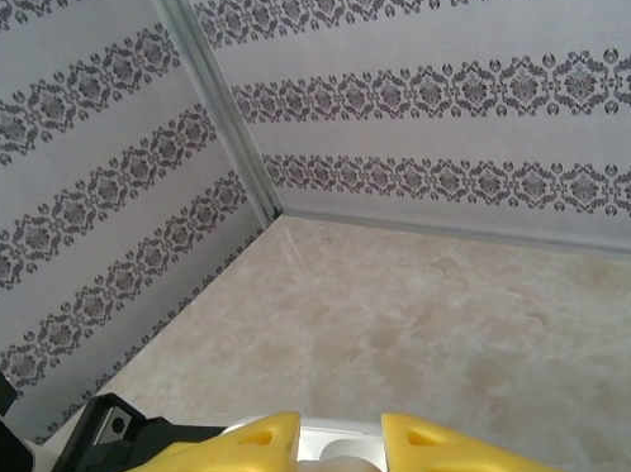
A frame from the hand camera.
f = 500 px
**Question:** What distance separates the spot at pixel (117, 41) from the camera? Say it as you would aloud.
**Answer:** seventy-five centimetres

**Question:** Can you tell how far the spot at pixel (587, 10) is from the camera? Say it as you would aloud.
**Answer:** forty-seven centimetres

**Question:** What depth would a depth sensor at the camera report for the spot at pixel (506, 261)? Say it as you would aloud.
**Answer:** sixty-three centimetres

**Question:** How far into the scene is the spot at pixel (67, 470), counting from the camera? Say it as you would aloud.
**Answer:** eighteen centimetres

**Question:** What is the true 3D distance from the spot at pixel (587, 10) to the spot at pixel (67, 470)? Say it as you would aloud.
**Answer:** fifty-five centimetres

